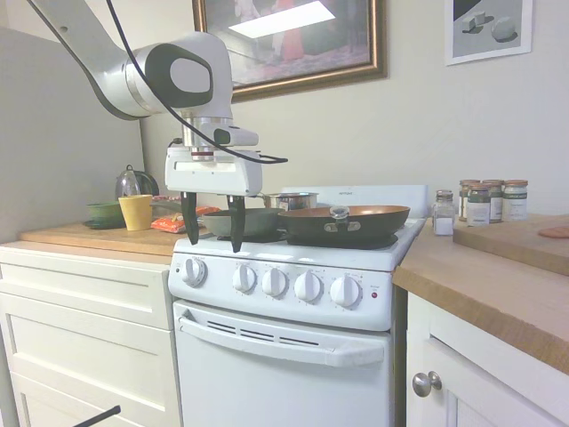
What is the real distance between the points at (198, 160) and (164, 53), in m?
0.183
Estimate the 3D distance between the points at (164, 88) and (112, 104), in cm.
12.0
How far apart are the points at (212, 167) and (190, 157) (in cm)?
4.9
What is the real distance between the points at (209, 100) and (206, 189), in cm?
14.9
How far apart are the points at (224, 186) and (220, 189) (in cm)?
1.1
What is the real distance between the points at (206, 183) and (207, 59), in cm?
19.6
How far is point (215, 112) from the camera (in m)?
0.564
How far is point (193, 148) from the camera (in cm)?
58.9
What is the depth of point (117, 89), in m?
0.511
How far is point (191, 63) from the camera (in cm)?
49.6
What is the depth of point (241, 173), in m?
0.558
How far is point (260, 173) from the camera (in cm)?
57.6
